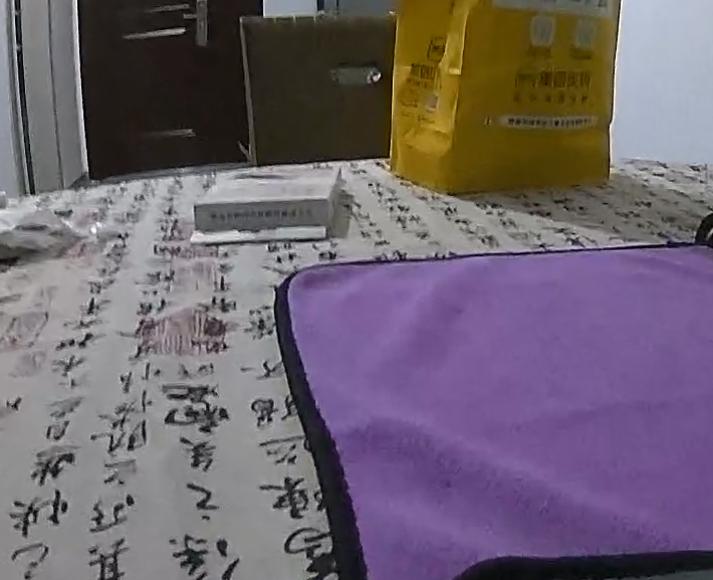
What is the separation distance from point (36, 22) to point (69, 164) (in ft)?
3.006

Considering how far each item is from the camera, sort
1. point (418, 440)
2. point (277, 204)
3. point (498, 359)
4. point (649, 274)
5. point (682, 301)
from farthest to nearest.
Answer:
point (277, 204) > point (649, 274) > point (682, 301) > point (498, 359) > point (418, 440)

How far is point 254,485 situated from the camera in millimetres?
236

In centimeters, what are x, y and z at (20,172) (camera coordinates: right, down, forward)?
(-164.2, -61.8, 339.2)

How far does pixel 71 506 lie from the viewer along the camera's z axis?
8.90 inches

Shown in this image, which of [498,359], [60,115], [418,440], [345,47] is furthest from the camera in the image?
[60,115]

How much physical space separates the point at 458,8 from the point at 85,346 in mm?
409

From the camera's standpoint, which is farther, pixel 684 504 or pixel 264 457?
pixel 264 457

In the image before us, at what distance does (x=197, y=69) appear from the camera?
14.728ft

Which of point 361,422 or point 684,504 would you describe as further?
point 361,422

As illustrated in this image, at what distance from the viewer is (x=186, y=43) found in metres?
4.447

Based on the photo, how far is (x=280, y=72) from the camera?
126.6 cm

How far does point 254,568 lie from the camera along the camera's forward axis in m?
0.197

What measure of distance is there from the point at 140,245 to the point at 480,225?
238 millimetres

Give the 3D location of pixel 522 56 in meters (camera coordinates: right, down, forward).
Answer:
(0.127, -0.190, 0.572)

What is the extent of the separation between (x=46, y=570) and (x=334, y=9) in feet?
10.177

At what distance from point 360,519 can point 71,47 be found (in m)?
4.745

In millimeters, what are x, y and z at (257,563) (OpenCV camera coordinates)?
(-29, 75, 198)

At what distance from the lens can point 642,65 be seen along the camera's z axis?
1631 mm

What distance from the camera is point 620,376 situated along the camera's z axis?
0.290 metres

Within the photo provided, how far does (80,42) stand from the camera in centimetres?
439.0

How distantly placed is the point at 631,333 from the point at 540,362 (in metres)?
0.060
